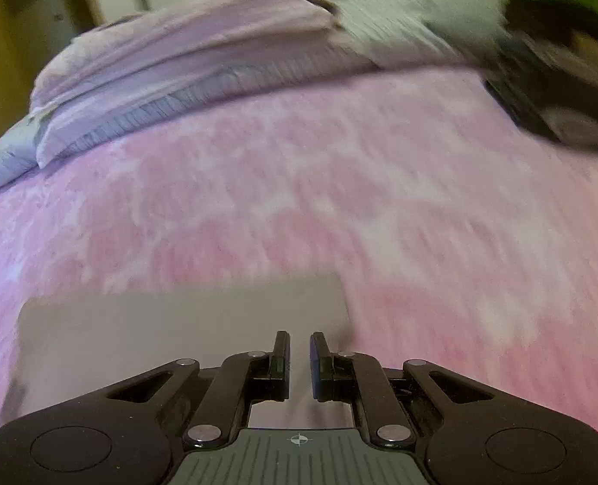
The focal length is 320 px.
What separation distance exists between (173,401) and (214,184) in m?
0.378

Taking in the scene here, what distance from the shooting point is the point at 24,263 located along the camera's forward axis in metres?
0.392

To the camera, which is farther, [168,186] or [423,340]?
[168,186]

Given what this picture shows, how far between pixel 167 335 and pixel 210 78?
0.515 meters

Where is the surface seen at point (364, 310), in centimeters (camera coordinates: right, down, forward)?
(5.2, 5.3, 25.0)

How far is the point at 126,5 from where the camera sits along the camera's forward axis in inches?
56.81

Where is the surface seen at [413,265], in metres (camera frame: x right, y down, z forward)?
(0.101, 0.019, 0.272)

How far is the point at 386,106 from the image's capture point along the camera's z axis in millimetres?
495

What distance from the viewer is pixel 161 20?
48.2 centimetres

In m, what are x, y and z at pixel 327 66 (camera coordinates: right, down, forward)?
(0.058, -0.353, 0.579)

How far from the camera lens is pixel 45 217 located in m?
0.475

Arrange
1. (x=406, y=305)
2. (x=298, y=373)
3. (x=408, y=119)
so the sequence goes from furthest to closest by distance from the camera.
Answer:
(x=408, y=119) → (x=406, y=305) → (x=298, y=373)

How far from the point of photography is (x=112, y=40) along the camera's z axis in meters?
0.487

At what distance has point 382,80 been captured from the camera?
576mm

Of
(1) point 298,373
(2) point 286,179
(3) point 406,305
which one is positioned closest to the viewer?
(1) point 298,373

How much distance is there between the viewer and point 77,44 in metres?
0.495

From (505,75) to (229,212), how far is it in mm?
567

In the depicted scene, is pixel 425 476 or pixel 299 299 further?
pixel 299 299

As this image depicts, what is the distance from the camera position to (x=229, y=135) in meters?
0.510

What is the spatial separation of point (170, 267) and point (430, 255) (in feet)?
0.847

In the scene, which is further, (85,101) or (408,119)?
(85,101)

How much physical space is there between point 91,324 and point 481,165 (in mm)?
490

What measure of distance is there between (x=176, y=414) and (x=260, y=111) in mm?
563
